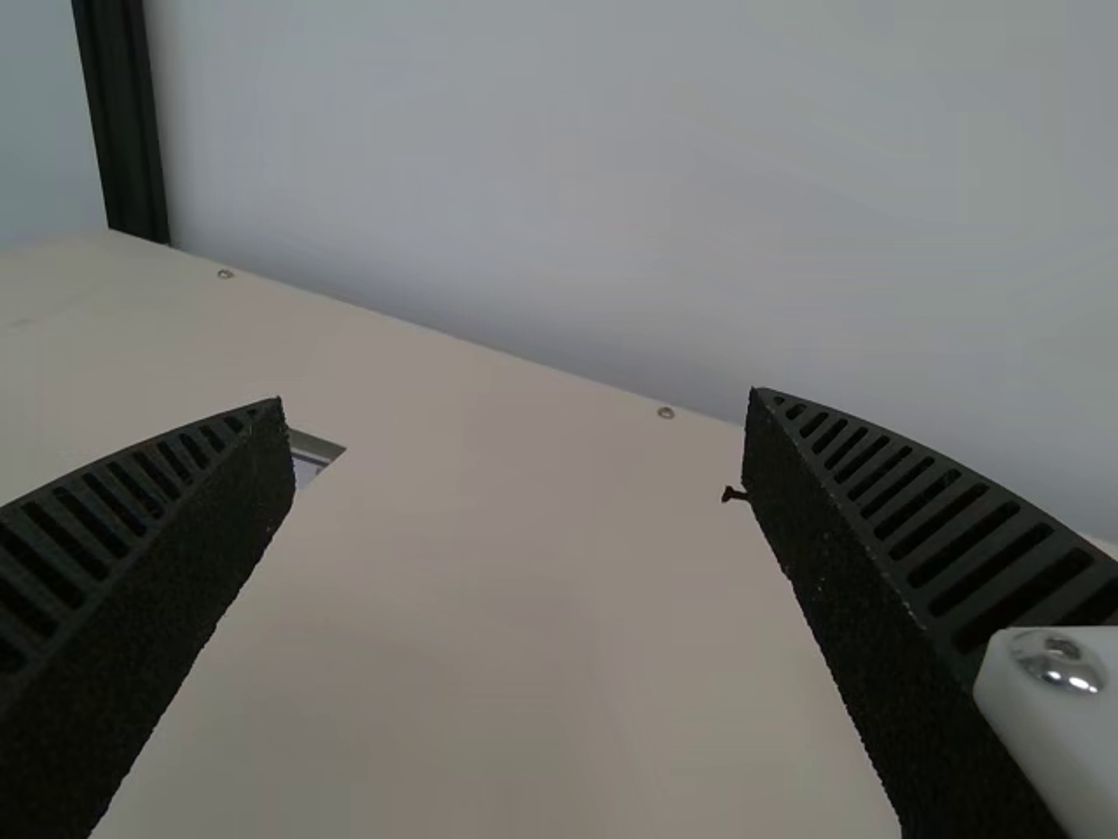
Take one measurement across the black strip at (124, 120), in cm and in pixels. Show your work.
Real size ≈ 5.6 cm
Edges: (92, 125), (155, 117)
Size in the image = √((155 - 92)² + (125 - 117)²) = 64 px
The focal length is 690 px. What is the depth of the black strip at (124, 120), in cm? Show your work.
Distance = focal length · real size / size in the image = 690 · 5.6 / 64 = 60.4 cm
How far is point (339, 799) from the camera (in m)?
0.273
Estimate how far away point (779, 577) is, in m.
0.429
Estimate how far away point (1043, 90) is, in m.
0.458
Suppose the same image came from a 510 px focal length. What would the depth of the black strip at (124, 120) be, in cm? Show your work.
Distance = focal length · real size / size in the image = 510 · 5.6 / 64 = 44.6 cm
